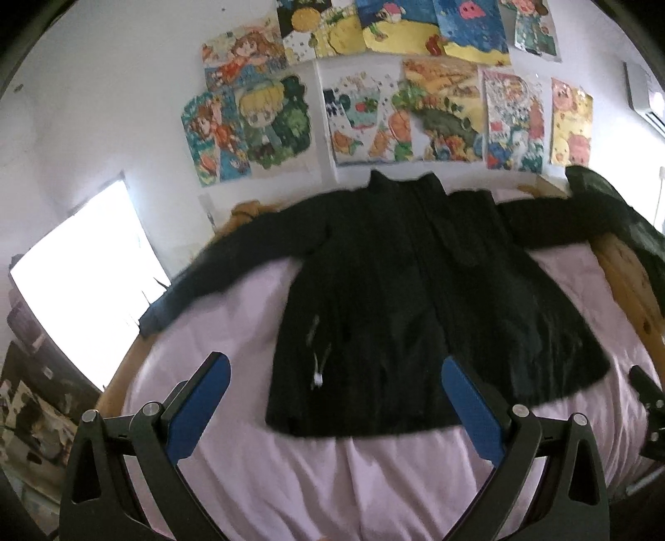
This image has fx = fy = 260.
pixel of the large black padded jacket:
column 416, row 300
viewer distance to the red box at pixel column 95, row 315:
not in this picture
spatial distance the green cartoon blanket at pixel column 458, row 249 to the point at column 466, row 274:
green cartoon blanket not found
